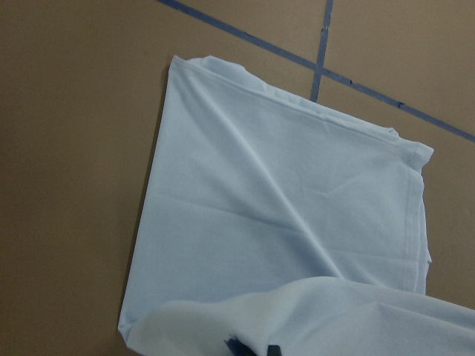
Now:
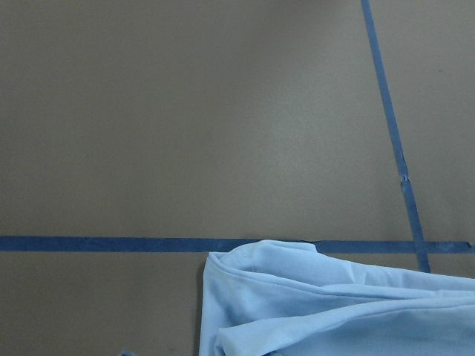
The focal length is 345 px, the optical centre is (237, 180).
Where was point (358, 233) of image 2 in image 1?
[282, 44]
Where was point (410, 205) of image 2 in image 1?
[322, 44]
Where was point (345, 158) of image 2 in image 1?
out of view
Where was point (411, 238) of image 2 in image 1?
[315, 62]
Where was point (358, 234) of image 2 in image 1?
[281, 45]
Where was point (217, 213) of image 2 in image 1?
out of view
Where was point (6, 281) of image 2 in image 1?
out of view
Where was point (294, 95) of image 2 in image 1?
out of view
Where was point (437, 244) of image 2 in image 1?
[330, 72]
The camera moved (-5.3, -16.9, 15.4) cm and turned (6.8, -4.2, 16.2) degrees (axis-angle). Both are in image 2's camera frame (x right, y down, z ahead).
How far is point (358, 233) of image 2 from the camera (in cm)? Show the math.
In image 1: (282, 44)
Lens distortion: small
Without the rotation = (282, 44) rotated by (-6.8, 4.2, -16.2) degrees = (272, 78)
Disparity in y = 78 − 233 = -155 px
Pixels from centre = 78 − 180 = -102 px
Depth = (focal length × move down − pixels from centre × move ahead) / disparity = (345 × (-16.9) − (-102) × 15.4) / (-155) = (-5830.5 − (-1570.8)) / (-155) = -4259.7 / (-155) = 27.5 cm
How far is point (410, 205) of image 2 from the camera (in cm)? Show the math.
In image 1: (322, 44)
Lens distortion: small
Without the rotation = (322, 44) rotated by (-6.8, 4.2, -16.2) degrees = (310, 66)
Disparity in y = 66 − 205 = -139 px
Pixels from centre = 66 − 180 = -114 px
Depth = (focal length × move down − pixels from centre × move ahead) / disparity = (345 × (-16.9) − (-114) × 15.4) / (-139) = (-5830.5 − (-1755.6)) / (-139) = -4074.9 / (-139) = 29.3 cm
